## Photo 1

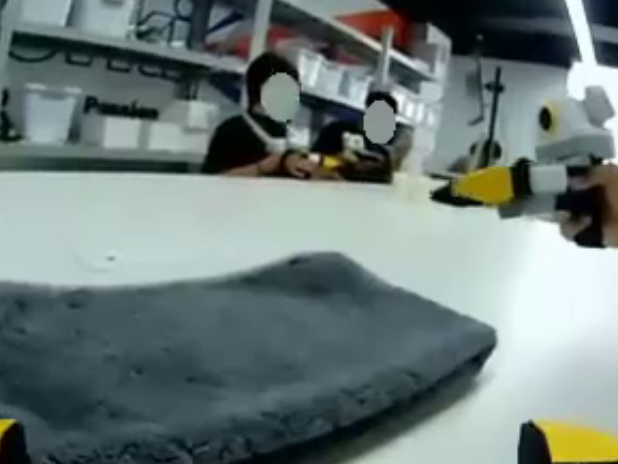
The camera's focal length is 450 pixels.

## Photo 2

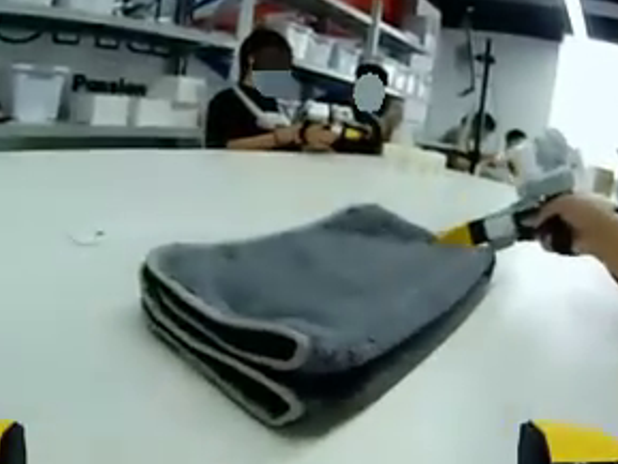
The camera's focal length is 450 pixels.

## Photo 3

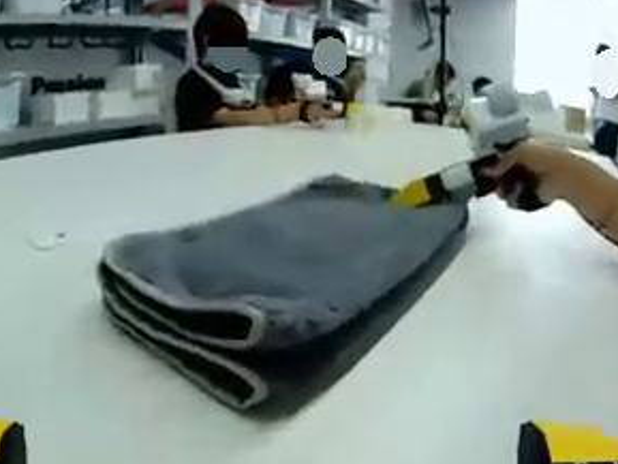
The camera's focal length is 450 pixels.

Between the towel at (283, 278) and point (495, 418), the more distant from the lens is the towel at (283, 278).
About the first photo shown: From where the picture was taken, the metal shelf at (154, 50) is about two hundred eight centimetres away.
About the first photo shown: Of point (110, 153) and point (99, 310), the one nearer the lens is point (99, 310).
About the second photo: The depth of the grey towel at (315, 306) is twenty-eight centimetres.
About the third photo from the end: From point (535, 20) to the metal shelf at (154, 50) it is four hundred eighty-four centimetres.
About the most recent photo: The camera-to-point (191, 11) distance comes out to two hundred thirty-eight centimetres.
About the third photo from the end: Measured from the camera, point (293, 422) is nineteen centimetres away.
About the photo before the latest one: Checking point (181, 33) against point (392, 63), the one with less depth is point (181, 33).
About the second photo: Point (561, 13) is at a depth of four hundred ninety-five centimetres.
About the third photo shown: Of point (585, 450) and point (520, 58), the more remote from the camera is point (520, 58).
